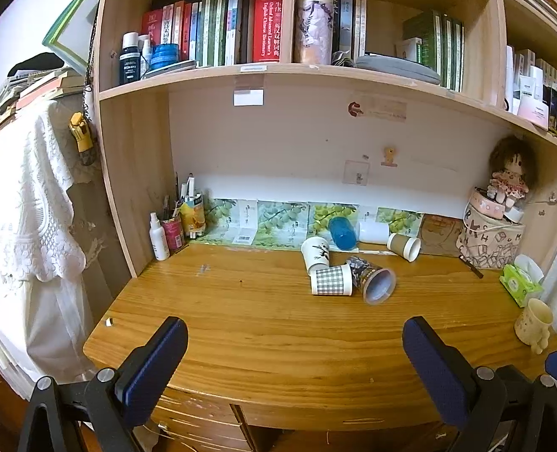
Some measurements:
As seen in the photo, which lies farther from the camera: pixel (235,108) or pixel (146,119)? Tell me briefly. Between pixel (235,108) and pixel (146,119), the greater distance from the camera belongs to pixel (235,108).
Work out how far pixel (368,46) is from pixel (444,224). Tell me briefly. Measured point to point, pixel (368,46) and pixel (444,224) are 60.6 cm apart.
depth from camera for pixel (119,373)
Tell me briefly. In camera coordinates, pixel (119,373) has a depth of 6.8 cm.
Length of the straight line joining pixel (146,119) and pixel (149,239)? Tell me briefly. Taking depth into account, pixel (146,119) and pixel (149,239) are 33.0 cm apart.
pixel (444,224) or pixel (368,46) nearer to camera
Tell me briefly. Of pixel (444,224) and pixel (368,46), nearest the camera position is pixel (368,46).
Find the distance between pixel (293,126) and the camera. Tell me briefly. Seen from the camera, pixel (293,126) lies at a depth of 68.4 cm.
